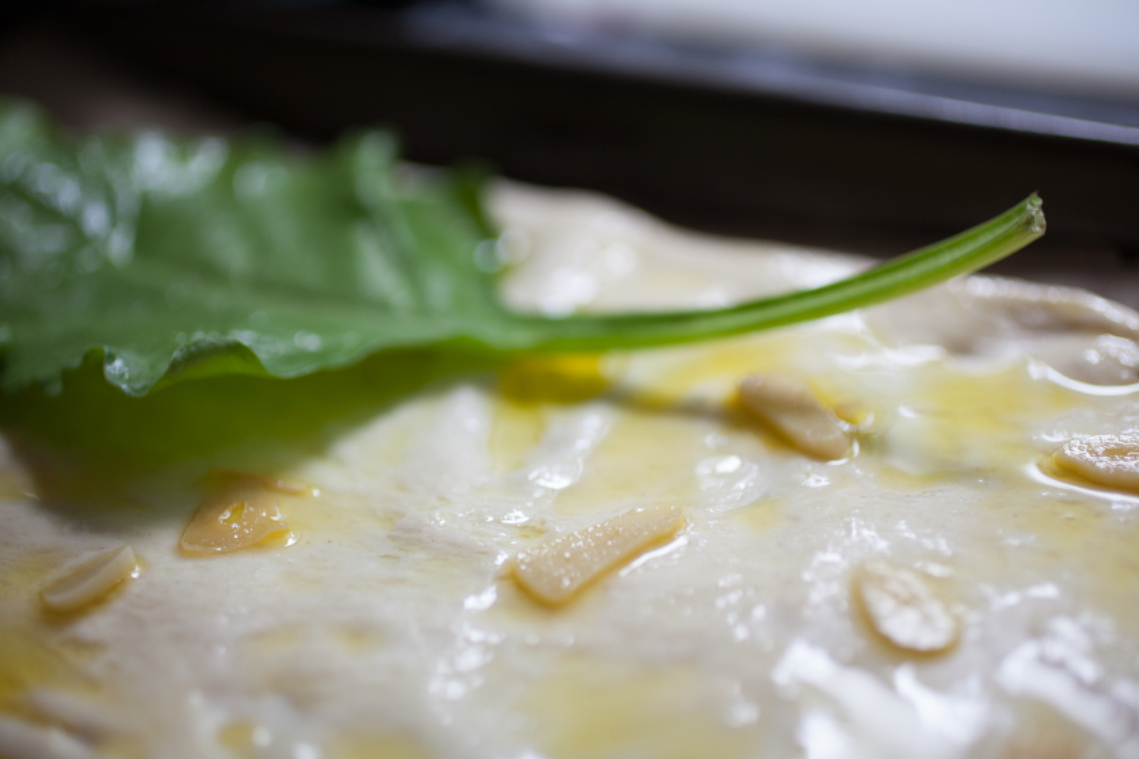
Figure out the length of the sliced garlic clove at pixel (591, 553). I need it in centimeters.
1.4 cm

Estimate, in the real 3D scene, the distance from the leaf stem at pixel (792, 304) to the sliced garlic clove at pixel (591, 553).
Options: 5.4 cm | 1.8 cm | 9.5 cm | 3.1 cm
3.1 cm

